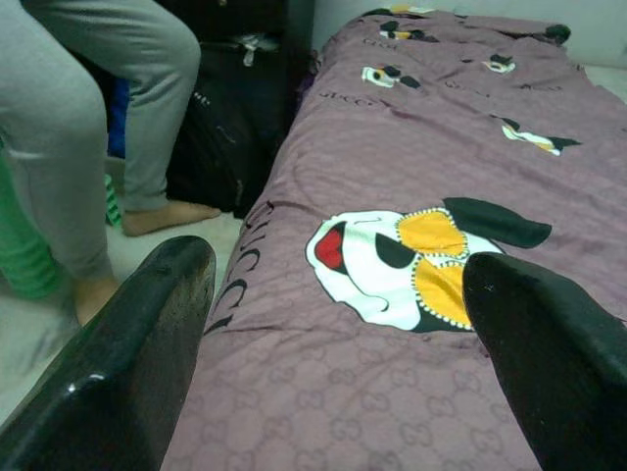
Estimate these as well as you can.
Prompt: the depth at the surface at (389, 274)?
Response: About 34.2 cm.

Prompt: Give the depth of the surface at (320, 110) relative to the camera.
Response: About 66.8 cm.

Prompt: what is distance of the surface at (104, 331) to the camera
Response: About 6.1 cm.

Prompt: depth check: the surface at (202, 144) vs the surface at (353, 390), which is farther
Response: The surface at (202, 144).

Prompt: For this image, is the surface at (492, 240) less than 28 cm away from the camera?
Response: No.

